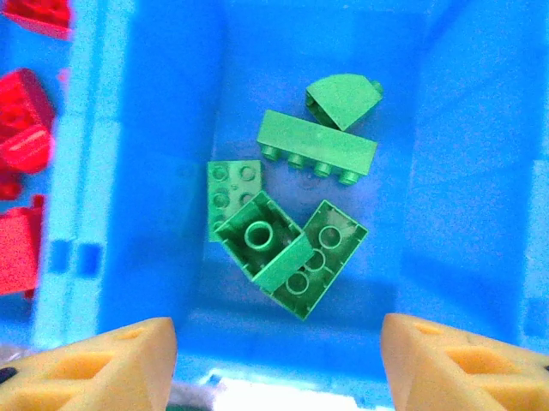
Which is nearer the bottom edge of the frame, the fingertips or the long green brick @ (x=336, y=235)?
The fingertips.
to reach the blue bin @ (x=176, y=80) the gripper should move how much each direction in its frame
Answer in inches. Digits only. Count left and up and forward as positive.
(1.8, 2.3, 3.5)
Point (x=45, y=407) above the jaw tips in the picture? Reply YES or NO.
NO.
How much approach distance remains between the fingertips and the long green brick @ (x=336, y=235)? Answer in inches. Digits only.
3.8
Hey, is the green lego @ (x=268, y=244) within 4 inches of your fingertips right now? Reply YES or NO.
YES.
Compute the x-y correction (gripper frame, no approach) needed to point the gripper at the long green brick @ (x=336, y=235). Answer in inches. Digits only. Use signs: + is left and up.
(-1.3, -1.0)
